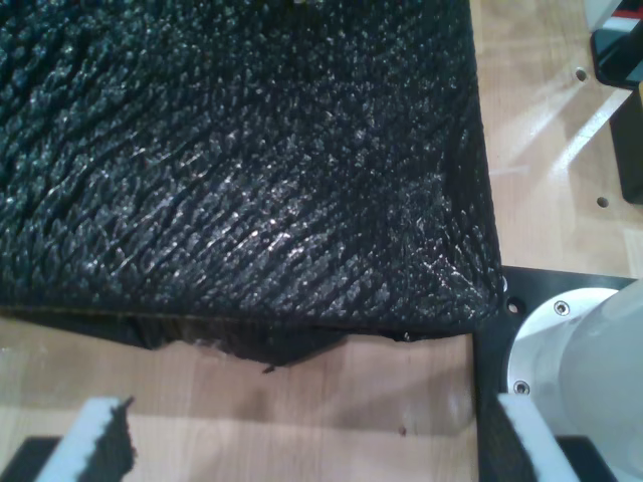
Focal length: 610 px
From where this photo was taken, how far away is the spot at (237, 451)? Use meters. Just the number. 0.311
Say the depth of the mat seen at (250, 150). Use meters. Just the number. 0.274
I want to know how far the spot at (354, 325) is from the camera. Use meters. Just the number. 0.249
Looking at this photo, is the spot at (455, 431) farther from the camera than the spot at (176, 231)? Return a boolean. true
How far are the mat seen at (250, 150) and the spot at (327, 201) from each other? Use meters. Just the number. 0.042
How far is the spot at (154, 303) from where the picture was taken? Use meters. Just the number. 0.242
